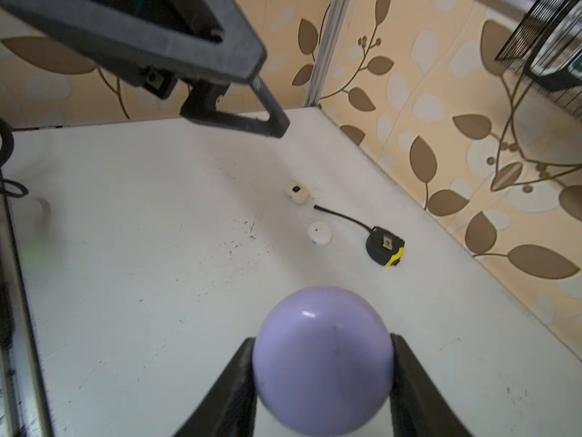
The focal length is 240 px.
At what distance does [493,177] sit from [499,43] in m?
0.25

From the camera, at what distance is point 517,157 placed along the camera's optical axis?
1.480 ft

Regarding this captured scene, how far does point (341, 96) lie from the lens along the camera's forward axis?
0.76 m

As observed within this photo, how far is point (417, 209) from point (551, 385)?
400 millimetres

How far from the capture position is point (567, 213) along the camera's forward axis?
16.26 inches

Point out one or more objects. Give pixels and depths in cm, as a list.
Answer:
- white round plastic puck (319,232): 46.3 cm
- white tabletop (145,265): 37.2 cm

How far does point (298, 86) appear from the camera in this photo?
805mm

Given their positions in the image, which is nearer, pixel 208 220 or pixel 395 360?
pixel 395 360

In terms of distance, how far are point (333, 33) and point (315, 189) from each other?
1.579 ft

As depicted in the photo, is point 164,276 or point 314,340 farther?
point 164,276

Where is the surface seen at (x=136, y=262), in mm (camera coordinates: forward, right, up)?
(372, -209, -56)

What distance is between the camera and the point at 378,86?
0.65m

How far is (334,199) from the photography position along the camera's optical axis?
0.55m

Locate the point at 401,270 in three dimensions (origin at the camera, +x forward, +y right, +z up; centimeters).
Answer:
(47.3, 22.4, -9.7)

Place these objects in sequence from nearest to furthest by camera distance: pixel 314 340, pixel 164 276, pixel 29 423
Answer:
pixel 314 340 < pixel 29 423 < pixel 164 276

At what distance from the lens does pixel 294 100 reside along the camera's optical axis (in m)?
0.83

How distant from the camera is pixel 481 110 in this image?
47.7 centimetres

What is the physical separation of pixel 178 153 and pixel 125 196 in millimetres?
132
